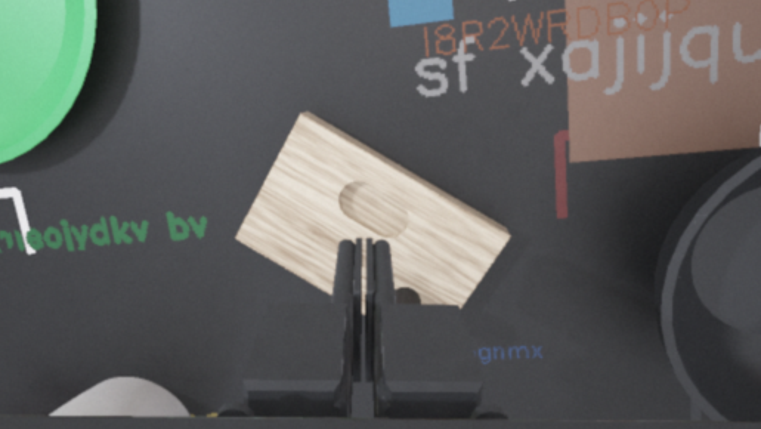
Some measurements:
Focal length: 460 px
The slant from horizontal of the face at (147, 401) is 80 degrees.
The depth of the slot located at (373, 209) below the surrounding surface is 0.005 m.
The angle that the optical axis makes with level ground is 73 degrees.
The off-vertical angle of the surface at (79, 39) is 58 degrees.
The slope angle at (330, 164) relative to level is 0 degrees.
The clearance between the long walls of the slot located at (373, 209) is 0.015 m.
